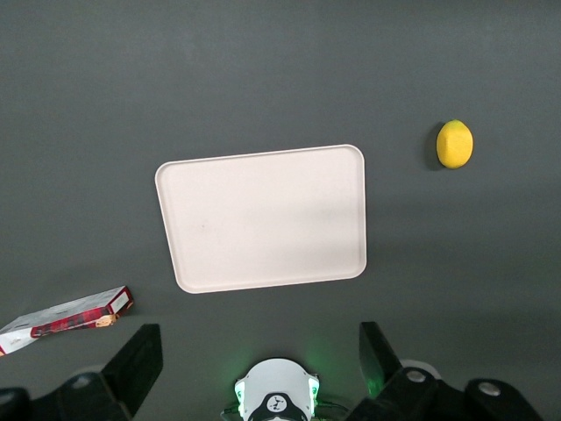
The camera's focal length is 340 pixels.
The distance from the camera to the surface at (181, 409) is 78.1 centimetres.
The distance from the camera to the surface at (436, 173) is 61.3 centimetres.
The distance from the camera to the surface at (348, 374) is 75.2 centimetres.
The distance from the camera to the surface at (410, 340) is 71.3 centimetres.
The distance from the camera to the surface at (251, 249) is 65.1 centimetres.
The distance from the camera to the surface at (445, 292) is 68.2 centimetres.
